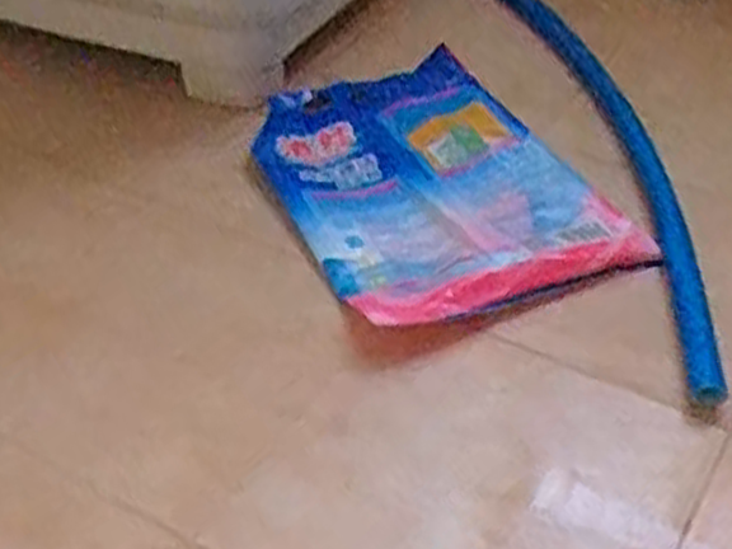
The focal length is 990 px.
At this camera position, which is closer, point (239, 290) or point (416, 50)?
point (239, 290)

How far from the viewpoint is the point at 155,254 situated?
3.078ft

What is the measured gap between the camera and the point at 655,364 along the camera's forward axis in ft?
2.714

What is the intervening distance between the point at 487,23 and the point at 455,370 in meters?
0.691

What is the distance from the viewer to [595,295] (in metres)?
0.891

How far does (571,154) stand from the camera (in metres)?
1.076

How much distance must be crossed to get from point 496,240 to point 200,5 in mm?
389

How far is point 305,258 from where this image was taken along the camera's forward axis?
0.946 m

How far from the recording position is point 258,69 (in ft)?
3.690

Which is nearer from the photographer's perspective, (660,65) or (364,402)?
(364,402)

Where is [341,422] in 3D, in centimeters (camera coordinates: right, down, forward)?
(-2.0, 11.9, 79.3)

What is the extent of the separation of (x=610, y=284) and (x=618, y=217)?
0.097 metres

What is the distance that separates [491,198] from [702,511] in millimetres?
391

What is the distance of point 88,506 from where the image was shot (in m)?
0.727

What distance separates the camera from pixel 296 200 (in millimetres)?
1004

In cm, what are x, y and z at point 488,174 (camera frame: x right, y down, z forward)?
(12.8, -10.4, 102.9)

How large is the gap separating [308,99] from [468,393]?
1.605ft

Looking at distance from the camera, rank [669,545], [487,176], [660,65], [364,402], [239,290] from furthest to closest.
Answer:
[660,65] → [487,176] → [239,290] → [364,402] → [669,545]

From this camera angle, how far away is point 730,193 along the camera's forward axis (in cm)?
104.8

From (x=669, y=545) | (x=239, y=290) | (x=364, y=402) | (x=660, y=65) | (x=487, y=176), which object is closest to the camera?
(x=669, y=545)

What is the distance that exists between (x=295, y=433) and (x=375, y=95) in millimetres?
492

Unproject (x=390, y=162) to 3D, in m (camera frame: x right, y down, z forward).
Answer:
(0.026, -0.120, 1.052)

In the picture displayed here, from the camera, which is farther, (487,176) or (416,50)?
(416,50)
